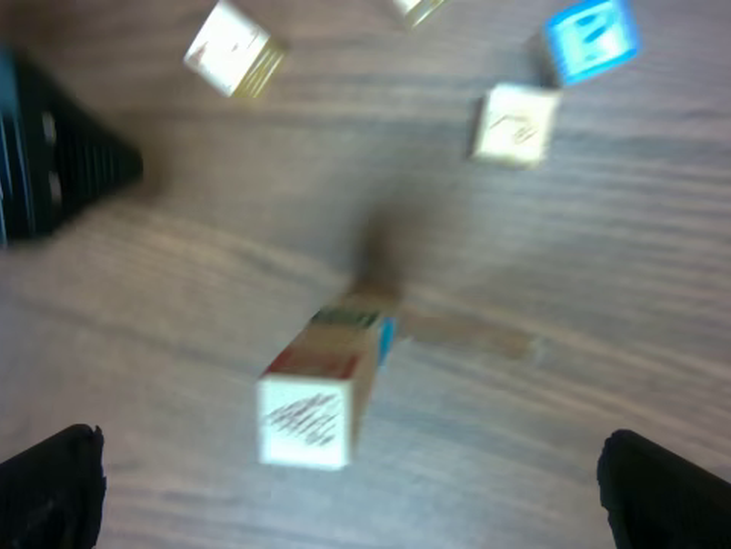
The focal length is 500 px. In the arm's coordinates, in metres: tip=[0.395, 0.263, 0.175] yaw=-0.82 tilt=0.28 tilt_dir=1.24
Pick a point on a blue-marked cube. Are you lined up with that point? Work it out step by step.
Blue-marked cube: at (593, 38)
Where the gripper would land: (410, 277)
Error right in the image ≈ 0.077 m
Error up in the image ≈ 0.112 m
Image right, in the arm's axes = (cos(yaw), sin(yaw)) = (cos(-0.82), sin(-0.82)) = (0.682, -0.731)
Image up, in the arm's axes = (-sin(yaw), cos(yaw)) = (0.731, 0.682)
Move = error right × image right + error up × image up = 0.077 × (0.682, -0.731) + 0.112 × (0.731, 0.682) = (0.134, 0.020) m
New position = tip + move = (0.395, 0.263) + (0.134, 0.020) = (0.529, 0.283) m
Length of the move = √(0.134² + 0.020²) = 0.135 m
Lined up (within 0.02 m)? 0.135 ≥ 0.02, so no
